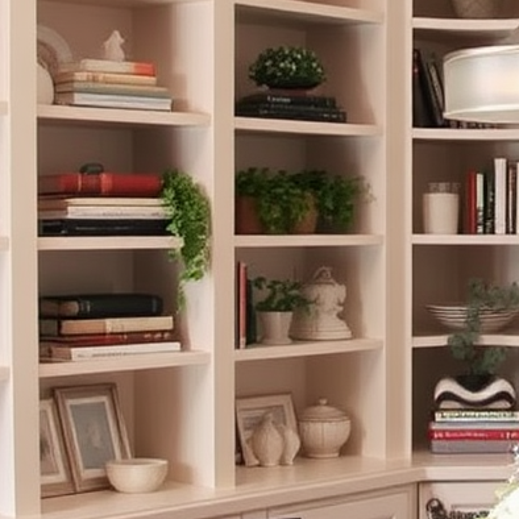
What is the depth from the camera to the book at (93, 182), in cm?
411.3
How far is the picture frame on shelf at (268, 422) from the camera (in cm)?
471.9
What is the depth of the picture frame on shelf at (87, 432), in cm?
430.9
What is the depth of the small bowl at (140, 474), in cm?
421.9
